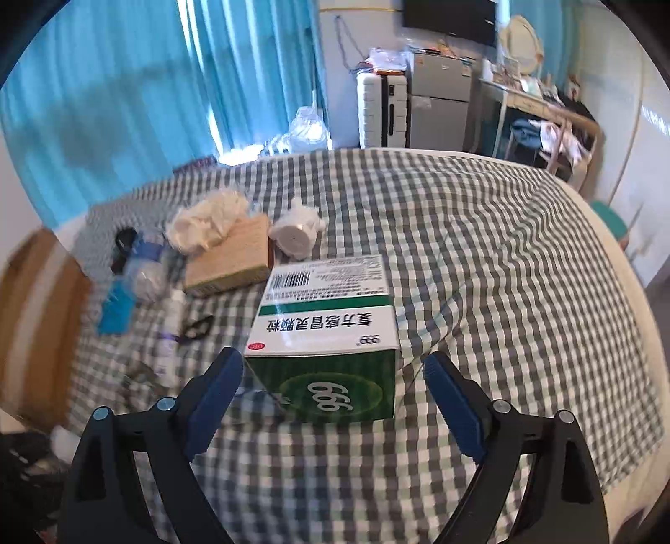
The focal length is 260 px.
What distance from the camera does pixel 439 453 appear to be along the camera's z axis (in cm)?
15.8

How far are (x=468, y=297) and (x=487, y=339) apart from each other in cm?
4.6

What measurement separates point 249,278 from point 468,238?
256mm

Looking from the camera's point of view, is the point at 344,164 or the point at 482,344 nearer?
the point at 482,344

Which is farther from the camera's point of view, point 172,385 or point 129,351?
point 129,351

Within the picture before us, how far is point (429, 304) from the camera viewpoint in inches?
9.46

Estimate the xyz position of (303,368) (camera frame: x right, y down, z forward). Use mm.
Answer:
(-15, 43, 120)

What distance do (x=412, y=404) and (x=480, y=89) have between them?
6.539 feet

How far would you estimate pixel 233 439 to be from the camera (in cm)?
17.7

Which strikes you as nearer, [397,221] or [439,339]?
[439,339]

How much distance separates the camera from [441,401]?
8.7 cm

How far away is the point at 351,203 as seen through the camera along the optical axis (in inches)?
12.74

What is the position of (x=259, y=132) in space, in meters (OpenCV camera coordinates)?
(-0.620, -1.209, 1.792)

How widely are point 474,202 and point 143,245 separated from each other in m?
0.45

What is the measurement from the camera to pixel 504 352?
0.20m

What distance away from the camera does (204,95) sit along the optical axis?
140.1 cm

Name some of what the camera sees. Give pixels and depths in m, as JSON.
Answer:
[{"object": "green-and-white medicine box", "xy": [327, 331], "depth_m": 0.122}]

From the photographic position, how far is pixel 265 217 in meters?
0.28
